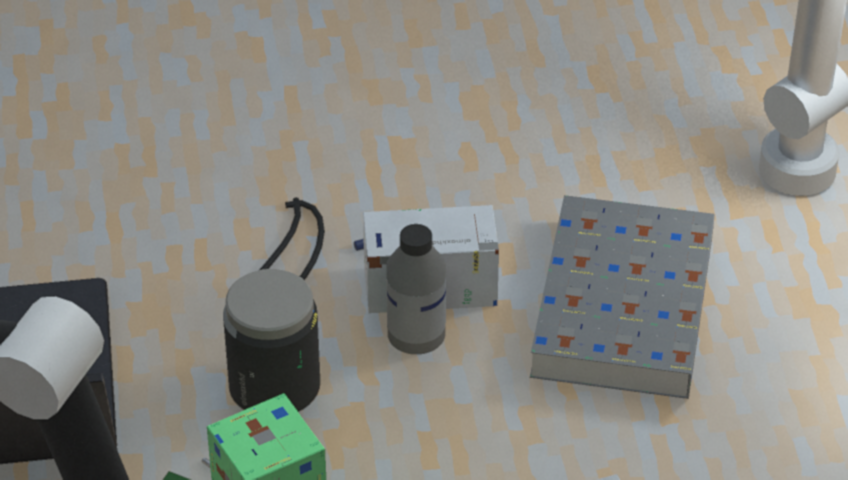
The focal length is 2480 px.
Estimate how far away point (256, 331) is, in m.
2.196
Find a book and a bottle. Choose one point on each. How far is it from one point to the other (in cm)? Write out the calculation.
Book: at (623, 297), depth ≈ 234.0 cm
Bottle: at (416, 293), depth ≈ 227.8 cm
Difference in the image plane ≈ 19.5 cm
Depth difference = 234.0 − 227.8 = 6.2 cm
Straight-line distance = √(difference in the image plane² + depth difference²) = √(19.5² + 6.2²) = 20.5 cm
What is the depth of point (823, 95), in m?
2.421
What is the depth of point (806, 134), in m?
2.427
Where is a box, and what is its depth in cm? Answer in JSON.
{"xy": [451, 239], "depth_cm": 233.8}
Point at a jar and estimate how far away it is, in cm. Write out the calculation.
Pixel: (271, 339)
Opposite edges: (225, 342), (318, 338)
Size in the image = √((318 − 225)² + (342 − 338)²) = 93 px
Physical size ≈ 8.3 cm
Distance from the camera = focal length × physical size ÷ size in the image = 2480 × 8.3 ÷ 93 = 221.3 cm
